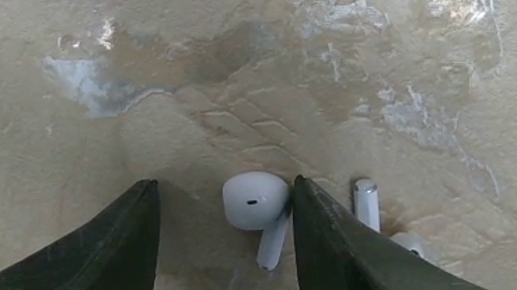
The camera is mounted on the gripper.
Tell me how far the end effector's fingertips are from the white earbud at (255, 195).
approximately 0.9 cm
